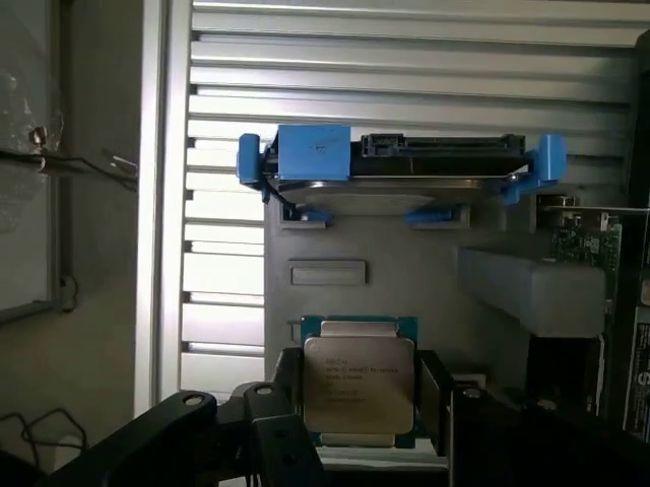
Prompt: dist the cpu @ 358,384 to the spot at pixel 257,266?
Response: approximately 189 mm

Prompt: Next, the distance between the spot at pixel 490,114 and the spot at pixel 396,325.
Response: approximately 224 mm

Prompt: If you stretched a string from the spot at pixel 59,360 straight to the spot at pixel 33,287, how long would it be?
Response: approximately 272 mm

